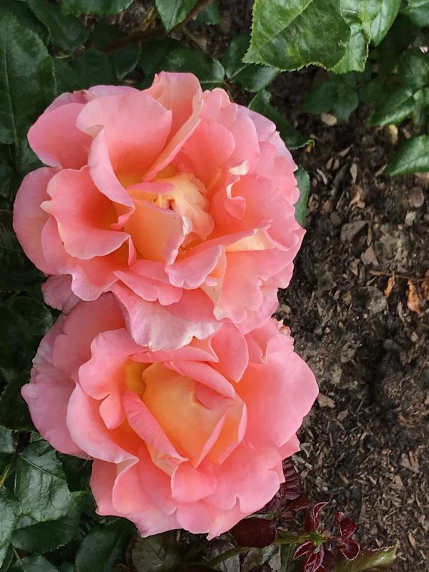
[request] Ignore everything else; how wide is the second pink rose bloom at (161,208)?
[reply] 9.9 cm
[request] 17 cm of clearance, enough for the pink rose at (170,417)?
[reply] Yes
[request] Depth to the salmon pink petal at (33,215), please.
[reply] 32.4 cm
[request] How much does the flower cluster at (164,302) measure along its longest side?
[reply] 15.6 cm
